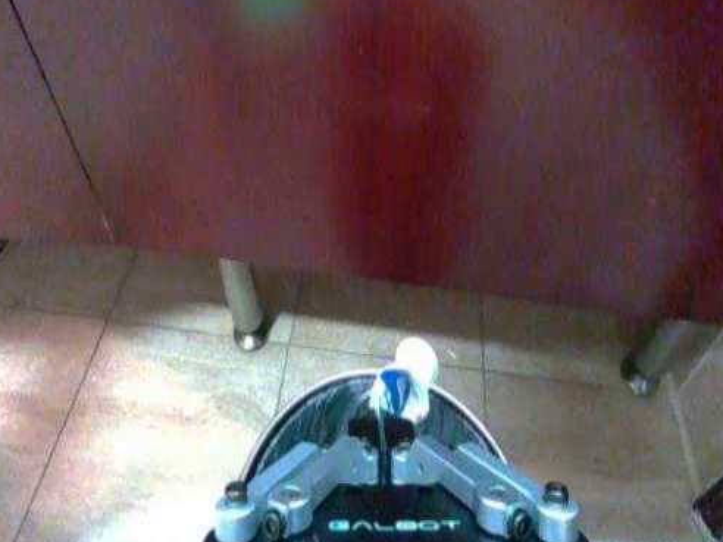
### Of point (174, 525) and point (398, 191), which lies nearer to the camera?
point (398, 191)

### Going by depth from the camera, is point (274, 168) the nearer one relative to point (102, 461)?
yep

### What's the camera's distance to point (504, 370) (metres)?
roughly 0.714 metres

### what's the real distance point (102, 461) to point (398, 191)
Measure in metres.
roughly 0.502 metres

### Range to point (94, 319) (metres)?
roughly 0.761 metres

